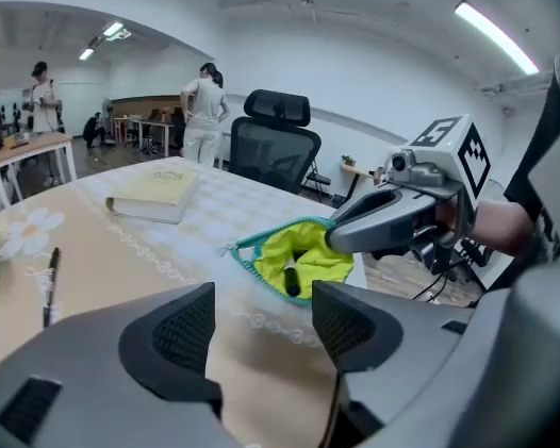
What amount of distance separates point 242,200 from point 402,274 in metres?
2.114

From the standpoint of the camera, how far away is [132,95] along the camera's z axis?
2.531 metres

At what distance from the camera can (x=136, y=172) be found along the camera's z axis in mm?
396

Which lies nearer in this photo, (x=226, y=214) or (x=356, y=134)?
(x=226, y=214)

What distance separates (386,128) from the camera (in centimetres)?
227.7

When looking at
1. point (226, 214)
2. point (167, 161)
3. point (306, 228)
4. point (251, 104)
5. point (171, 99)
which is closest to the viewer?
point (306, 228)

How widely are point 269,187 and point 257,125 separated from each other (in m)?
0.518

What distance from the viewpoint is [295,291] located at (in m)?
0.146

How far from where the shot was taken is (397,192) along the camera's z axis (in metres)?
0.150

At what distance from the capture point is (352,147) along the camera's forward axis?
2635 mm

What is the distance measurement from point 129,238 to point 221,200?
0.239 metres

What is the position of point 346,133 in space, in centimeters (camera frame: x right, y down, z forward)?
(123.9, -160.0, 255.0)

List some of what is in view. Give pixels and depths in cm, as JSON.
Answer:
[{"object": "pencil pouch", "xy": [309, 251], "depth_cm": 16.7}]

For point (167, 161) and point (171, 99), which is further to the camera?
point (171, 99)

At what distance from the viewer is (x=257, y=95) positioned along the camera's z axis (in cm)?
70.1

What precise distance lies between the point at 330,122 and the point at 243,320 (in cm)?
319.1

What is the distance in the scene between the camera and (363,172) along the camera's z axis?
255.6 centimetres

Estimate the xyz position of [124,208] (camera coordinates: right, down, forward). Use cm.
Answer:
(-30.8, -2.4, 23.3)
